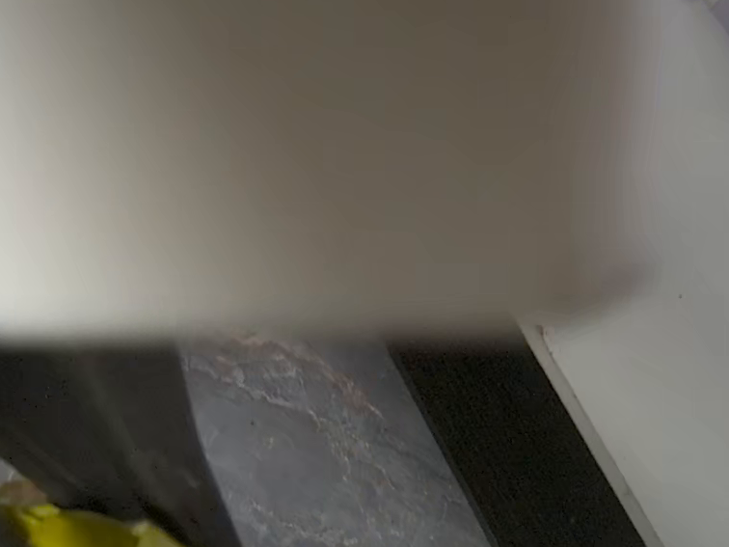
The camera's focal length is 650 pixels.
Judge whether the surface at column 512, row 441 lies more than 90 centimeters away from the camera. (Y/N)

N.

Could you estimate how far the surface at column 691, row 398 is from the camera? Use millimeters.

300 millimeters or so.

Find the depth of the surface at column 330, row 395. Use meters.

Its depth is about 0.445 meters.

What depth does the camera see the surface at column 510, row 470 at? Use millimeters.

Somewhere near 443 millimeters.

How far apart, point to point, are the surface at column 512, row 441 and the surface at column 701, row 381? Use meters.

About 0.168 meters apart.

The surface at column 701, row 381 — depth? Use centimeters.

Depth: 30.4 centimeters.

